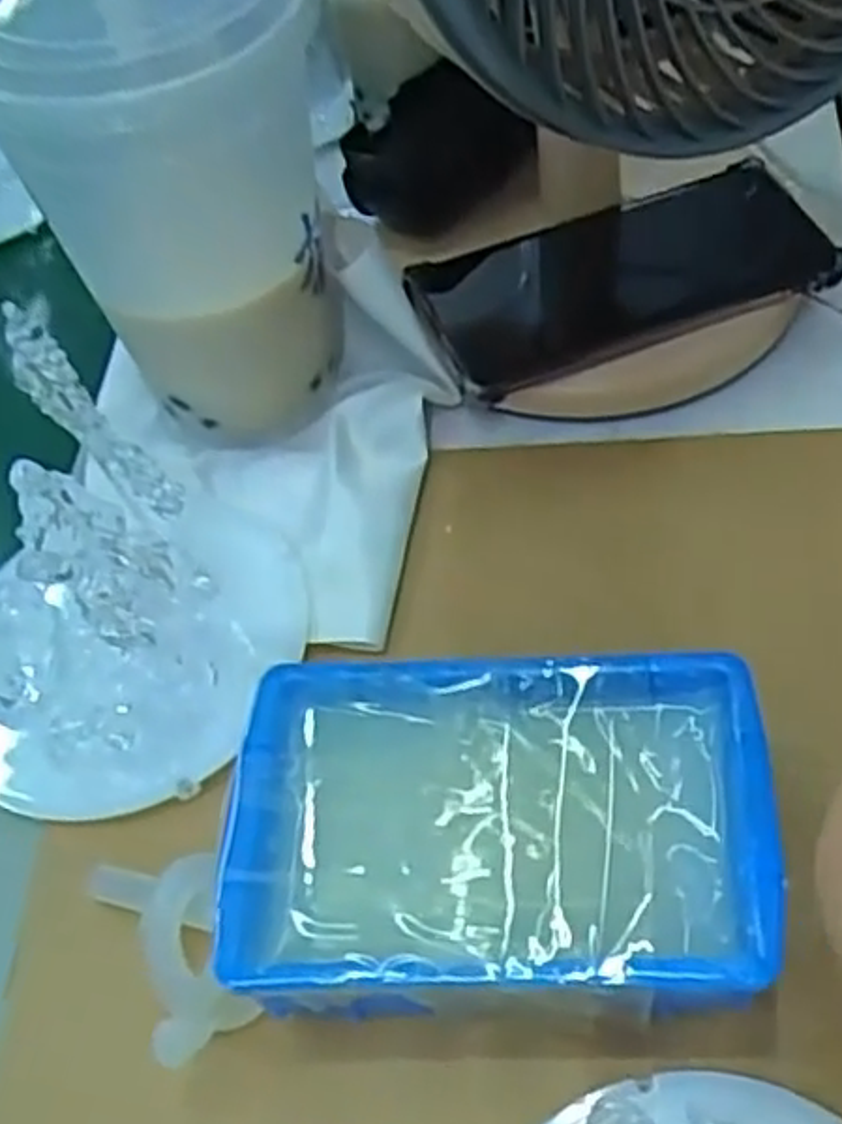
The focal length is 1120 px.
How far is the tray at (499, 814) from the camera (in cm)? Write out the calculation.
Opposite edges: (221, 836), (780, 832)
Actual size ≈ 16.0 cm
Apparent size = √((780 - 221)² + (836 - 832)²) = 559 px
Distance = focal length × actual size / apparent size = 1120 × 16.0 / 559 = 32.1 cm
